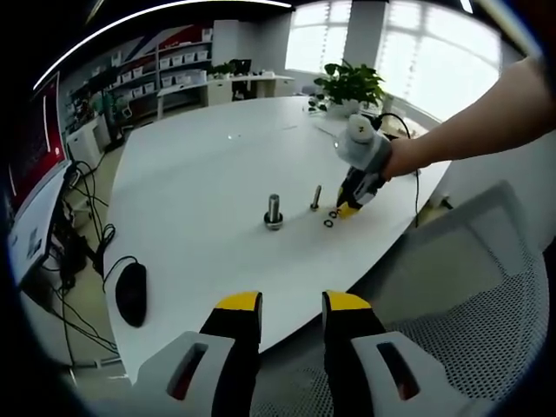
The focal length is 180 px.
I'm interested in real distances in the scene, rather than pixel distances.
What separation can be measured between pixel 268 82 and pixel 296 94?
0.597 metres

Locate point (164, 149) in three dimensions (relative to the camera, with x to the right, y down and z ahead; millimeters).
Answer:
(-451, -221, 523)

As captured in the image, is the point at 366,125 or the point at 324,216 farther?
the point at 324,216

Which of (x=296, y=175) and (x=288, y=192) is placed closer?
(x=288, y=192)

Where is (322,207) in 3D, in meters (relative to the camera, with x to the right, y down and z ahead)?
(0.070, -0.009, 0.391)

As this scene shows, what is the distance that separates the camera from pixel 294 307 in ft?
0.789

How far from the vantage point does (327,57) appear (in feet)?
8.053

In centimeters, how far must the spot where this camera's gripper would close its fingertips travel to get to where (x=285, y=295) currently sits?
14.8

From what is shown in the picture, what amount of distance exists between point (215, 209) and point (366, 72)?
1037mm

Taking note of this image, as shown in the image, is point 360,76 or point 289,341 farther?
point 360,76

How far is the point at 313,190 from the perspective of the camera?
0.426 meters

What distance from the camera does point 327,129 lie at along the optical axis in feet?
2.425

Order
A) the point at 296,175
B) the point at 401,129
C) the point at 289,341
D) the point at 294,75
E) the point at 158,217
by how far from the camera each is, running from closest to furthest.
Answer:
1. the point at 289,341
2. the point at 158,217
3. the point at 296,175
4. the point at 401,129
5. the point at 294,75

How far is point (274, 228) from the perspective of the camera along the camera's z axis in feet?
1.110

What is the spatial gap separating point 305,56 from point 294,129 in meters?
3.514

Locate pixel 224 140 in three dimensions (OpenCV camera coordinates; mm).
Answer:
(-227, -247, 579)

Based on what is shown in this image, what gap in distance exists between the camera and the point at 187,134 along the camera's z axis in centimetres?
61.6

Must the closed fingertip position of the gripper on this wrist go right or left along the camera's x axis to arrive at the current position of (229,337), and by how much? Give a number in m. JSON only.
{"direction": "left", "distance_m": 0.023}

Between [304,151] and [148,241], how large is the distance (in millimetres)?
495

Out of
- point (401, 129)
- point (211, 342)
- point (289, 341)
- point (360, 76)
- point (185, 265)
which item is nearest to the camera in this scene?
point (211, 342)

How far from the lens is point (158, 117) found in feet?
7.244

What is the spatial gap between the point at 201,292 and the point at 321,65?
384.6 centimetres

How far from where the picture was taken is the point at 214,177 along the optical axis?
428mm

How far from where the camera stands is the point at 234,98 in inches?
125.85

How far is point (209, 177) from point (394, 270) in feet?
1.523

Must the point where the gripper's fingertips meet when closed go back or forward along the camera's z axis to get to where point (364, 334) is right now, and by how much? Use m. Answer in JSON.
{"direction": "back", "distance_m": 0.063}

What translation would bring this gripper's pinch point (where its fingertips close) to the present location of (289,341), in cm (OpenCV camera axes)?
(0.2, 13.0, 8.4)
